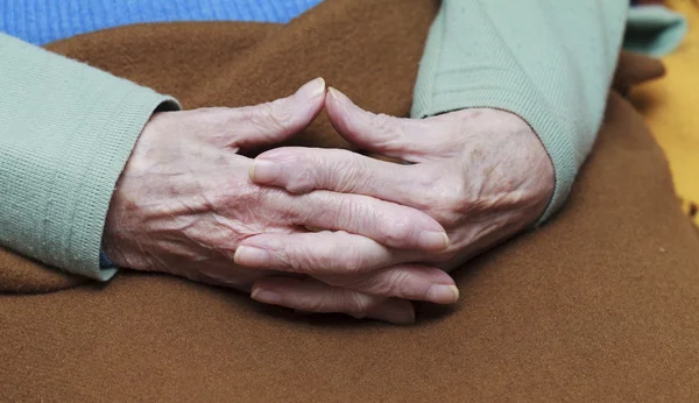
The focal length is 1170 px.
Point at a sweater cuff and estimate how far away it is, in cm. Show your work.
Location: (105, 174)
Edge pixels: (72, 269), (135, 85)
Size in pixels = sqrt((135 - 72)^2 + (269 - 85)^2) = 194 px
True size ≈ 9.8 cm
Distance = focal length * true size / size in pixels = 1170 * 9.8 / 194 = 59.1 cm
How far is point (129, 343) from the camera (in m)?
0.58
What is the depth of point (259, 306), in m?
0.62
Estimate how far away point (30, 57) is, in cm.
61.9
